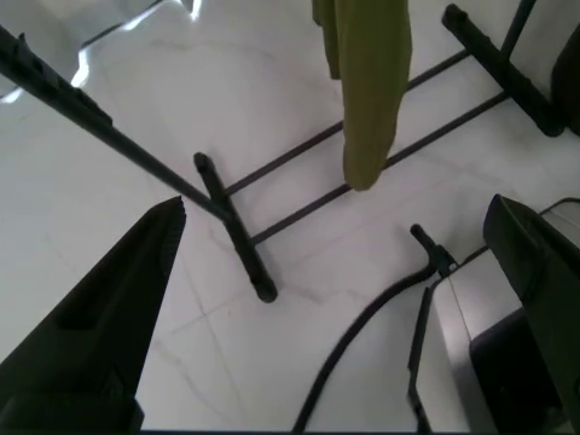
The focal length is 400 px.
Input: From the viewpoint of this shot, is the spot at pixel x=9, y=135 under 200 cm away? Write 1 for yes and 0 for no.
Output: 1
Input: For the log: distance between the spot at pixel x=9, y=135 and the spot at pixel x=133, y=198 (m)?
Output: 0.49
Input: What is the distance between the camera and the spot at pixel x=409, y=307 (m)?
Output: 0.79
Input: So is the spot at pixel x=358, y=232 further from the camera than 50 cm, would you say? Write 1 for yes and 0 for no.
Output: 1
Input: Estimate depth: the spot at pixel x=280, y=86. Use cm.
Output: 101
